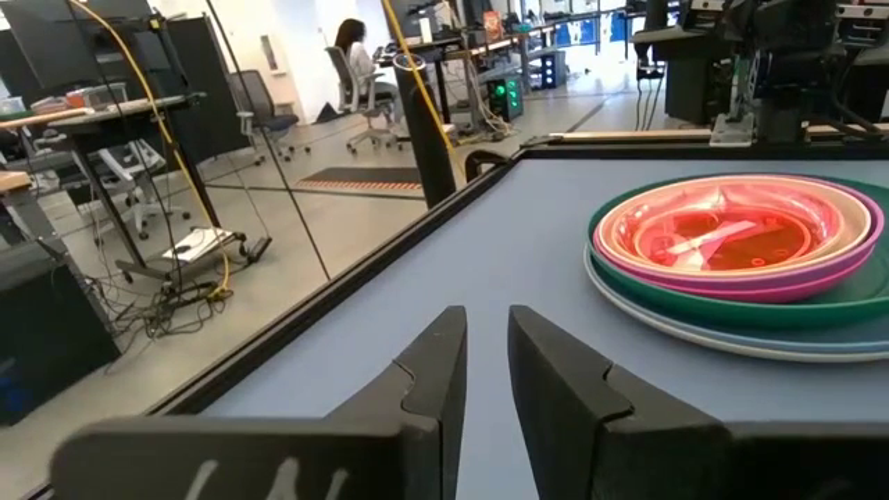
Query: how much further does the gripper need to advance to be level with the green plate at (x=859, y=303)
Result: Around 13.9 centimetres.
Query: To get my fingers lined up with the green plate at (x=859, y=303), which way and how far do I move sideways?
Result: Right 22.9 centimetres.
